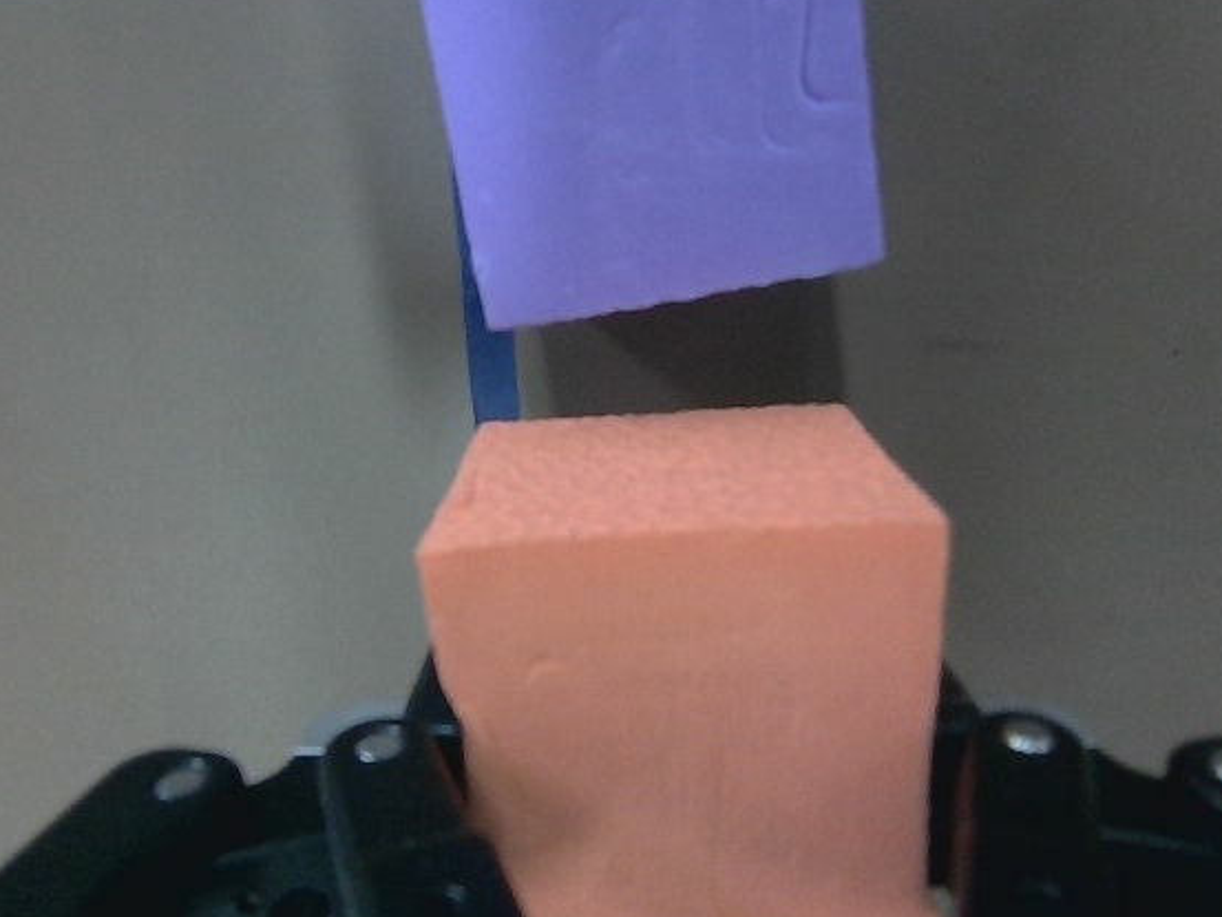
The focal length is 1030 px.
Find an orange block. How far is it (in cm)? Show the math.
Position in the image: (683, 608)
Endpoints: (438, 665), (938, 665)
Size in the image = 938 - 438 = 500 px
Physical size: about 5.6 cm
Distance = focal length * physical size / size in the image = 1030 * 5.6 / 500 = 11.5 cm
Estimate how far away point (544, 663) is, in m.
0.115
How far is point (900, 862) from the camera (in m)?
0.082
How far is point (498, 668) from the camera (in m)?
0.116
